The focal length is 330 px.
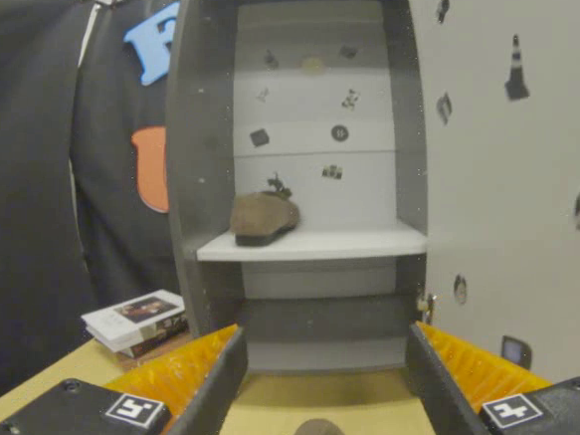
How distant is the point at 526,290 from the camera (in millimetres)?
187

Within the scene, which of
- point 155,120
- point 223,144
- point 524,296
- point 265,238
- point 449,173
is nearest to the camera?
point 524,296

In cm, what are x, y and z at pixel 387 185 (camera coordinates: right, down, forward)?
(20.8, -7.8, 67.2)

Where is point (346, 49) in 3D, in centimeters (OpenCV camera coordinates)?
(12.0, -43.9, 64.2)

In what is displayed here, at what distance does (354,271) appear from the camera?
0.665 meters

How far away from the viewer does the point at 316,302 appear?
25.79 inches

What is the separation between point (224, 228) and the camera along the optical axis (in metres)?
0.597

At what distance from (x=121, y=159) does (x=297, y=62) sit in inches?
26.63

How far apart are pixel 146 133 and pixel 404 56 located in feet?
2.610

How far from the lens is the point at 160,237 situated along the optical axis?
0.958m

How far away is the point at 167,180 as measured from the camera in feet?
1.353

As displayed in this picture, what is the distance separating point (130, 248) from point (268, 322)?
630 millimetres

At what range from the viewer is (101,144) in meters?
0.964

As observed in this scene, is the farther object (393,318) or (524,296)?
(393,318)

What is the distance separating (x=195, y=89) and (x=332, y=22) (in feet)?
1.386

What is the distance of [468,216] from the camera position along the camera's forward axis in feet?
0.942

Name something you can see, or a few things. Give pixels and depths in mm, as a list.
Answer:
- grey shoe cabinet (195, 139): 473 mm
- white shelf (333, 243): 471 mm

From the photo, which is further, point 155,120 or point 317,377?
point 155,120
